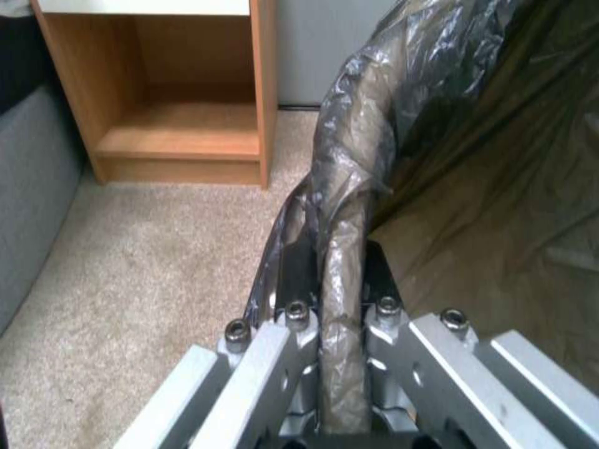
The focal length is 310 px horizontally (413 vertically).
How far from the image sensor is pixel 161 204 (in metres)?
0.679

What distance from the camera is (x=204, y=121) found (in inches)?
30.69

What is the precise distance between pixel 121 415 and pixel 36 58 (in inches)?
19.81

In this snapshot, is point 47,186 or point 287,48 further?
point 287,48

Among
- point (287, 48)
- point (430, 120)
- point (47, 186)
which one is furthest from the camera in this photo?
point (287, 48)

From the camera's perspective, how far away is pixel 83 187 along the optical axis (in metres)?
0.687

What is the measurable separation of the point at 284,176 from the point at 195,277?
0.300 metres

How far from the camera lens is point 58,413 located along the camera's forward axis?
40.2cm

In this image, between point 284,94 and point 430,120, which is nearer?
point 430,120

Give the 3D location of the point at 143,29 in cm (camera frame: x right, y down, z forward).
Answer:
(-43.4, -40.8, 85.0)

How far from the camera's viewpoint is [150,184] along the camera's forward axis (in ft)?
2.353

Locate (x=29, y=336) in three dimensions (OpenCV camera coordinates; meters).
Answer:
(-0.411, 0.125, 0.466)

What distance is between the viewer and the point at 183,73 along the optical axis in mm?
914

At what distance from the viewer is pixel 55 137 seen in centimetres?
59.8

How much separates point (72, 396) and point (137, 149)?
41.6cm

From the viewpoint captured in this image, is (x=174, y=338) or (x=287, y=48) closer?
(x=174, y=338)

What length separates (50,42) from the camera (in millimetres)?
559

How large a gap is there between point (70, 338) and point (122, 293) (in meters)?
0.085

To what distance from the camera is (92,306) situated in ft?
1.657

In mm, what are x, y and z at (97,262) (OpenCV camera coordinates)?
(-371, 49, 562)

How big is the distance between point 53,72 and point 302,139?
22.08 inches

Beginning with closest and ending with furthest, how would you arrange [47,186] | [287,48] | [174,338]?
[174,338], [47,186], [287,48]

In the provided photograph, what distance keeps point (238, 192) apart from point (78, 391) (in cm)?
41.5
